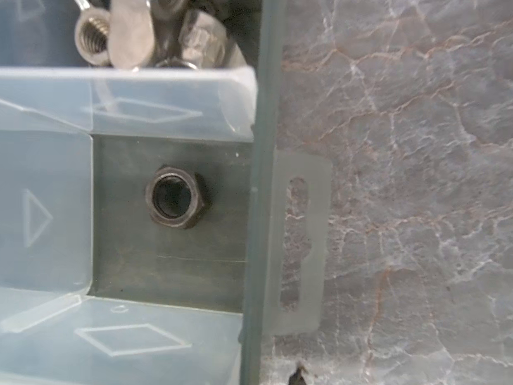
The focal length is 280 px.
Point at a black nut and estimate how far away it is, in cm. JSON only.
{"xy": [176, 202], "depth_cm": 11.2}
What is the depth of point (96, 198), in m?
0.12
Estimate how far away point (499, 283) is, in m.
0.11
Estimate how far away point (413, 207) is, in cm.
10.9
